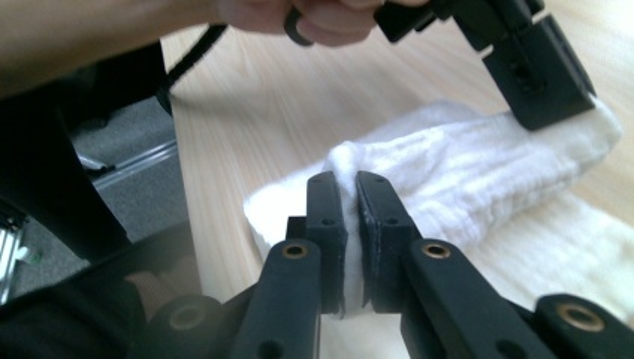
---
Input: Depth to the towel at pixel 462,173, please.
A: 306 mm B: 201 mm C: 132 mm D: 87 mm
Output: C
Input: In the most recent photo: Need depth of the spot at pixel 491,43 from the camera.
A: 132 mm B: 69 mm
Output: A
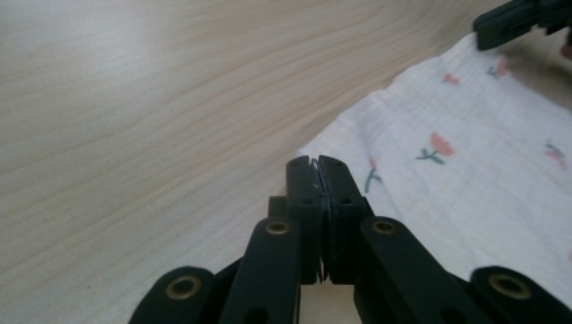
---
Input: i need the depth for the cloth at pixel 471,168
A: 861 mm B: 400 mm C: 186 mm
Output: C
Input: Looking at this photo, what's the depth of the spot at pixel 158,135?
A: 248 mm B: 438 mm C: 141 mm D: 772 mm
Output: C
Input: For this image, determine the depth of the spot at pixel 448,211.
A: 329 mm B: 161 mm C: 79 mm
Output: B
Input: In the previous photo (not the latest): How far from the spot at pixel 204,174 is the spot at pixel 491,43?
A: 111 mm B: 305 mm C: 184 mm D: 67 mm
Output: C
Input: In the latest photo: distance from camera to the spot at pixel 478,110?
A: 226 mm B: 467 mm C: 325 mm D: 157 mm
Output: A
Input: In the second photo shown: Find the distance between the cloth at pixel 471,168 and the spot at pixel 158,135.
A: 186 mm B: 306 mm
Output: A
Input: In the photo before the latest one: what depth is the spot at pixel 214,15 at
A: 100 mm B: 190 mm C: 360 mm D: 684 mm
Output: B
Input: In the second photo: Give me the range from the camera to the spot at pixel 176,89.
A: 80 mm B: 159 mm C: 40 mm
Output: B
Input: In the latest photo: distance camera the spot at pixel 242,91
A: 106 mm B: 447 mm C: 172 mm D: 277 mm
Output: C
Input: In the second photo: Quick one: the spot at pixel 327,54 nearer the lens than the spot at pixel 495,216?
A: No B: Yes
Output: A
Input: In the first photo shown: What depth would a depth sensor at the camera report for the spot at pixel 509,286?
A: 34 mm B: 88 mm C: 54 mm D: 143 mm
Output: D
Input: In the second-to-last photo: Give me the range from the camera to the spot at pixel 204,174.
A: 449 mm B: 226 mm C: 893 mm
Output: B
